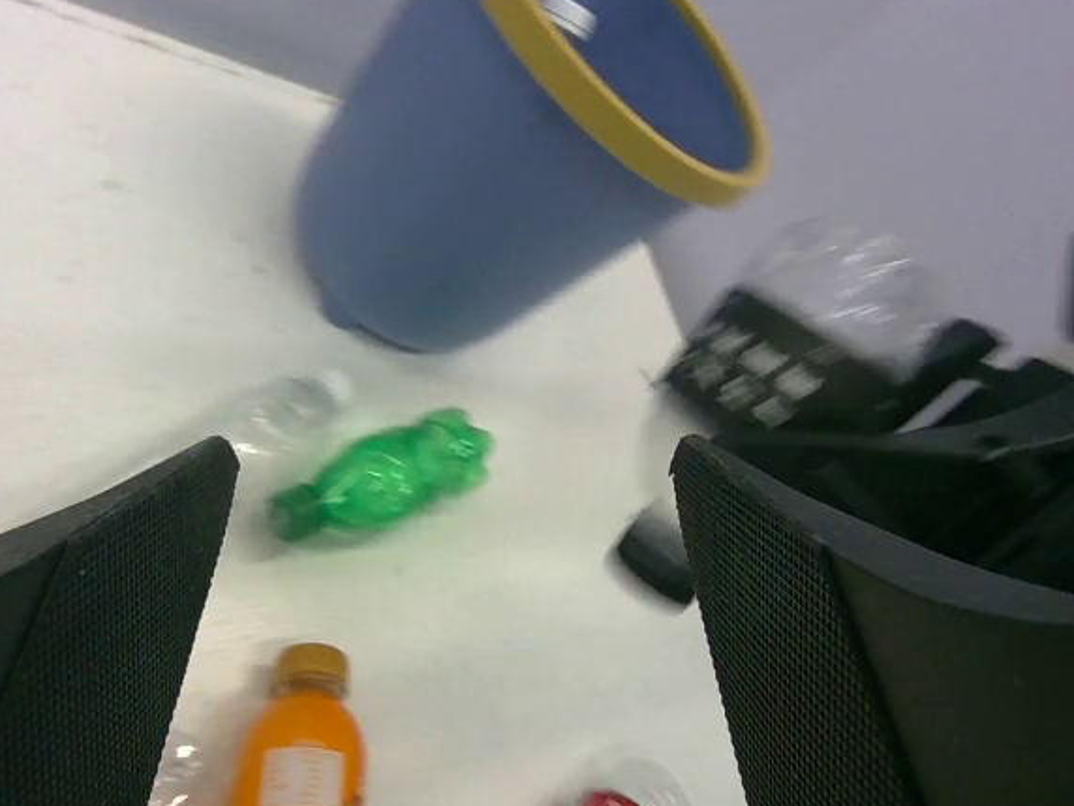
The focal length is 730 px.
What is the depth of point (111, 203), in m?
0.472
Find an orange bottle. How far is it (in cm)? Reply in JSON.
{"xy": [305, 750], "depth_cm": 33.8}
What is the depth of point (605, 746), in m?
0.523
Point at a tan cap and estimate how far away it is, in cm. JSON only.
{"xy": [312, 658], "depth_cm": 38.5}
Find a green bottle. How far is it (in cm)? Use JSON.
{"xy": [395, 470], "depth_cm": 45.5}
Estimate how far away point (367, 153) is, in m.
0.455
